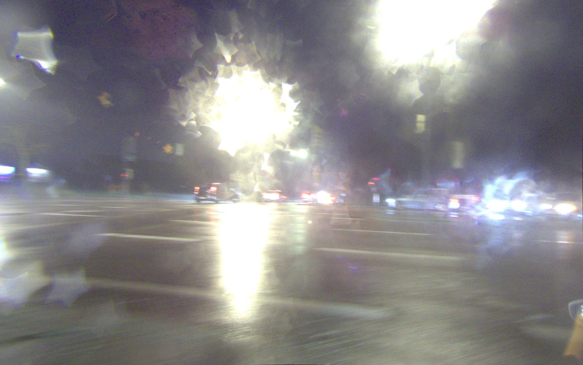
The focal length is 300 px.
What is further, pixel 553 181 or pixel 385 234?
pixel 553 181

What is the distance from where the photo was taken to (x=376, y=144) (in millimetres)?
41105

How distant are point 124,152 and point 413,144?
3784 cm

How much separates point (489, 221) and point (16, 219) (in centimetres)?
1739

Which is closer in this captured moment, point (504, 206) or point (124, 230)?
point (124, 230)

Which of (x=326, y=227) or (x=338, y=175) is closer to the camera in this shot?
(x=326, y=227)

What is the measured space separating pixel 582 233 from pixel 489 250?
18.8 feet

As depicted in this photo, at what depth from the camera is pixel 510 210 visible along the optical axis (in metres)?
19.0

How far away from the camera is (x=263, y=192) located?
1358 inches

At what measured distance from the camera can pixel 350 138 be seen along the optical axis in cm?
4995

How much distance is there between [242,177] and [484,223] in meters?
25.9

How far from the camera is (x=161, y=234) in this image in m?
7.85

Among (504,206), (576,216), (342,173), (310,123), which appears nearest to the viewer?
(576,216)

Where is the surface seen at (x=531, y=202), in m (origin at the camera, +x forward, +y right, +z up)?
(17.64, 14.05, -0.98)

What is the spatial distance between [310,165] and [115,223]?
63.3 ft

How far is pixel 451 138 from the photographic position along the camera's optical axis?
13547 mm

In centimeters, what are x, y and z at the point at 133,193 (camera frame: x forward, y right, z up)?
(4376, -2345, -131)

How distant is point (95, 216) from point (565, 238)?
15506 mm

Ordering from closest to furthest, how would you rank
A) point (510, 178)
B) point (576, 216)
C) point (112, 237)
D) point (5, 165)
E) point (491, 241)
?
point (112, 237)
point (491, 241)
point (576, 216)
point (510, 178)
point (5, 165)

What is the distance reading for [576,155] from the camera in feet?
80.8

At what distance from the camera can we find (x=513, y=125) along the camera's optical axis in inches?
1511

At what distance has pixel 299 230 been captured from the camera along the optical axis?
9247 mm

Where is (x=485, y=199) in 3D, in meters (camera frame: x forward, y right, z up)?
(21.90, 14.07, -1.00)
